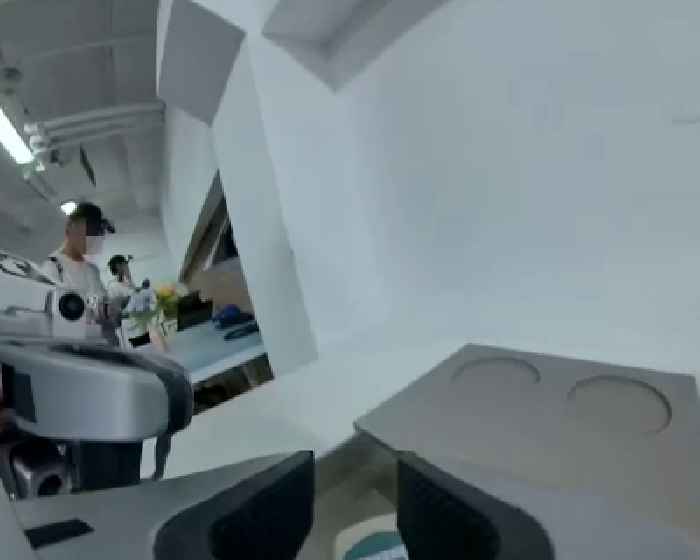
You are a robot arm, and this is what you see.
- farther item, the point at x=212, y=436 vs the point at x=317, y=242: the point at x=317, y=242
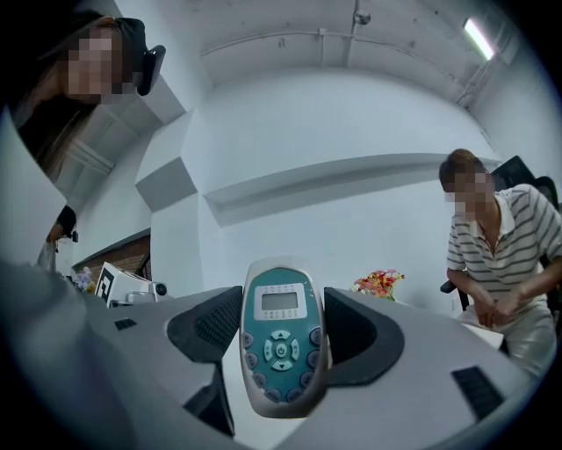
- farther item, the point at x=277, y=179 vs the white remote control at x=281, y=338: the point at x=277, y=179
